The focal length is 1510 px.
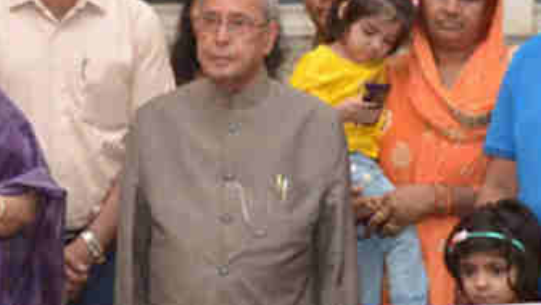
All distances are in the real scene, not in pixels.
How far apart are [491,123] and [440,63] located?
28 centimetres

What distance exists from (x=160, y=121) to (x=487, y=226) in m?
0.70

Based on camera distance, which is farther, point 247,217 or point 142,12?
point 142,12

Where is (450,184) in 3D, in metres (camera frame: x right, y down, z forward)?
(0.39, 0.07, 3.27)

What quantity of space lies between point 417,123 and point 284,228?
0.56m

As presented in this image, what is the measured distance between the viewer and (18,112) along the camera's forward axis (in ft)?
10.3

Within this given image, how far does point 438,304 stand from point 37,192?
34.7 inches

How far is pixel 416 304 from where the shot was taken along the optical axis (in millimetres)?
3267

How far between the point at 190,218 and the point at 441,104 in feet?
2.24

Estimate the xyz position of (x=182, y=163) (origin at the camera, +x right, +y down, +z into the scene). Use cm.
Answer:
(-18, 2, 301)

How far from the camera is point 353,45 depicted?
3526 mm

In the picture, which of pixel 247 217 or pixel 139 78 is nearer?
pixel 247 217

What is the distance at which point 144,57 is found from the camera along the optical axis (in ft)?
11.4

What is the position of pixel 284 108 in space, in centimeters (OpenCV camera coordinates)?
(3, -9, 303)

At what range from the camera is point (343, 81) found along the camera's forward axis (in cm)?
350

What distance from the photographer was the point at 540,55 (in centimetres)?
305

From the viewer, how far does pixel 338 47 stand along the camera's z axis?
11.8 ft

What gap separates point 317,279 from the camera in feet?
9.83

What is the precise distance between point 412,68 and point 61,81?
0.80 m

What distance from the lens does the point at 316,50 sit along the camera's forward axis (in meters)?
3.62
